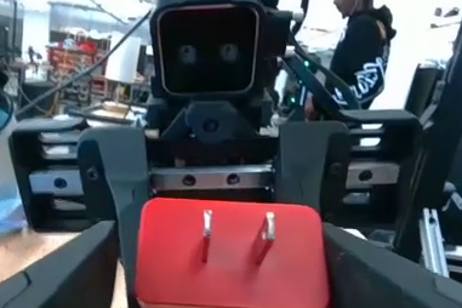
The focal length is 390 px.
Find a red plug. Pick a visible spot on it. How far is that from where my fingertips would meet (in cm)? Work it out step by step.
Where the fingertips would meet: pixel (217, 247), depth: about 11.0 cm
Red plug: pixel (233, 285), depth: about 9.1 cm
Forward = object depth - fingertip depth = 9.1 - 11.0 = -1.9 cm
Right of the fingertips: about 0.2 cm
Down from the fingertips: about 0.6 cm
Distance = sqrt(forward^2 + right^2 + down^2) = sqrt((-1.9)^2 + 0.2^2 + 0.6^2) = 2.0 cm
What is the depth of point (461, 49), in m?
0.54
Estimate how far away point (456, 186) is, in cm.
169.9
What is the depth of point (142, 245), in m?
0.10
